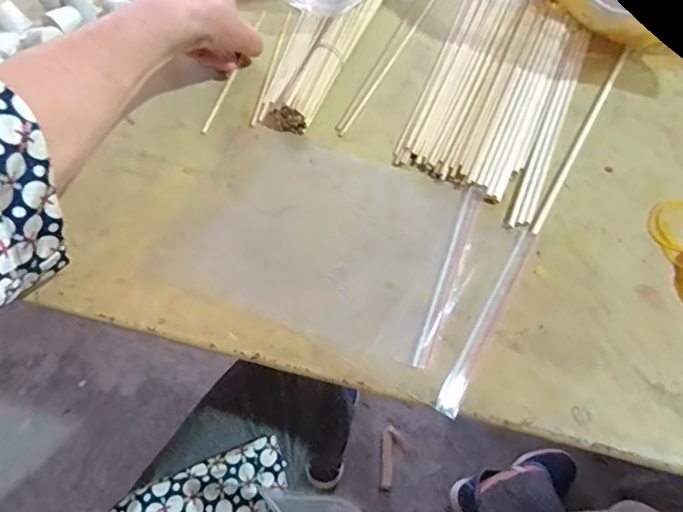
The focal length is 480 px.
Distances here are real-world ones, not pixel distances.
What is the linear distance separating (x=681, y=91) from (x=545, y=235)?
201 millimetres

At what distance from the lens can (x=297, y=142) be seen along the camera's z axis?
440 millimetres

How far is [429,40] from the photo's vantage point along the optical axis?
1.599 feet

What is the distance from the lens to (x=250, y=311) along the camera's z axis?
1.209 feet

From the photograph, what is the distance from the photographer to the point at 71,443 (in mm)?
1019

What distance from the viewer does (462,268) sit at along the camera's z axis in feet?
1.215

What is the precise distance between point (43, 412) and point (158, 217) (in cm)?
90.1

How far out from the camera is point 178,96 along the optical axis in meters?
0.474

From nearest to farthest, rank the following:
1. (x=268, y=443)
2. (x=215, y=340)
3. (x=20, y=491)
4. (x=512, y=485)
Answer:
(x=215, y=340) → (x=268, y=443) → (x=512, y=485) → (x=20, y=491)

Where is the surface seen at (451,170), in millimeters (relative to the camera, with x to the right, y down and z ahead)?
(92, -71, 406)

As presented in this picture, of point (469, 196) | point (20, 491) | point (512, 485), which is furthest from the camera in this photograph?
point (20, 491)

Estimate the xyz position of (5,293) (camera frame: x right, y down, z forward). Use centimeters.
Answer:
(-21.0, 2.3, 30.0)

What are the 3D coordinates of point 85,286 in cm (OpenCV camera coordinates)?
(-20.0, 2.4, 37.6)

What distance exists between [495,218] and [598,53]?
214mm

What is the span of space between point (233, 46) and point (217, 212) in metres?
0.150

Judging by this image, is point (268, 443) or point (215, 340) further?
point (268, 443)

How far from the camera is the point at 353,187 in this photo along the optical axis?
41.7cm

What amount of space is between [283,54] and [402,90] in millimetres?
130

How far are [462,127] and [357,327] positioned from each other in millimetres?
202

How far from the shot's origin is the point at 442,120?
0.430 metres

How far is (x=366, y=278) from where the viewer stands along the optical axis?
0.375m

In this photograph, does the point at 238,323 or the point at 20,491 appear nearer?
the point at 238,323

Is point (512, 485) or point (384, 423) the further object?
point (384, 423)
